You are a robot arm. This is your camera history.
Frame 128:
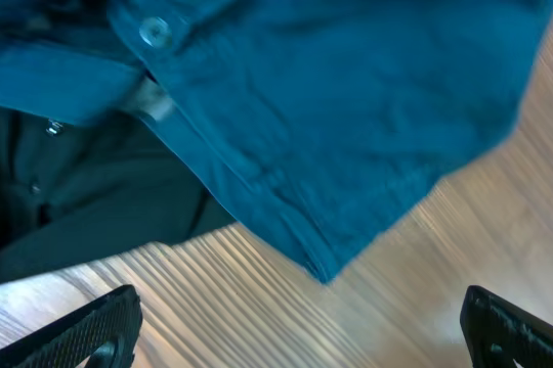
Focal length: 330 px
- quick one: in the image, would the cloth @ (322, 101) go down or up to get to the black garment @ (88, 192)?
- down
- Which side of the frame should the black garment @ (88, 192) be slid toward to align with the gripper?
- right
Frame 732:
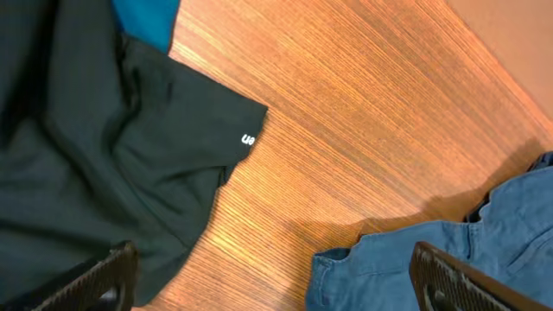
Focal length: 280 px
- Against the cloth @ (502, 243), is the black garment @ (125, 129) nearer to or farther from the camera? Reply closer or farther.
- closer
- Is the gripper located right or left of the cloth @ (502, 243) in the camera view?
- left
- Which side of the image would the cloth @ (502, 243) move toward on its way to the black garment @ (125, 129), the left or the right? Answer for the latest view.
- left
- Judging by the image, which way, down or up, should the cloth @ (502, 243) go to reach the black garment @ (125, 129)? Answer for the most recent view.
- up
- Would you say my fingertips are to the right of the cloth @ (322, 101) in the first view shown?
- no
